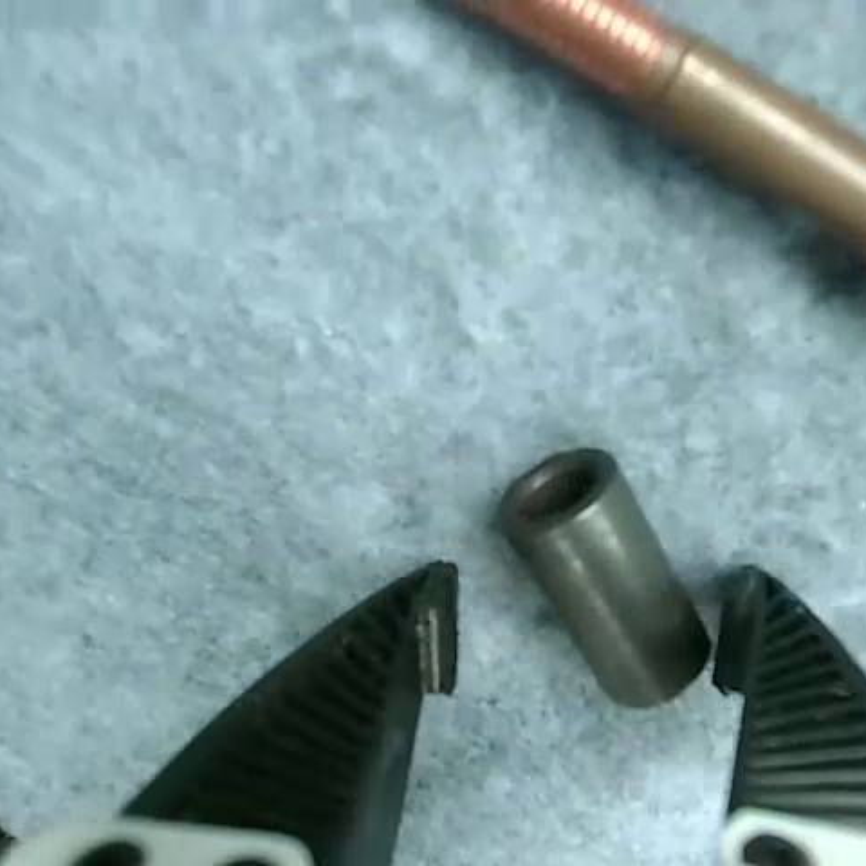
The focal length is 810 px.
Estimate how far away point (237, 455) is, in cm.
11.5
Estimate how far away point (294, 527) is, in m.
0.12
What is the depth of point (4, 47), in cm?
9.1
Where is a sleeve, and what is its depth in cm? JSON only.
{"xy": [610, 576], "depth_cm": 10.8}
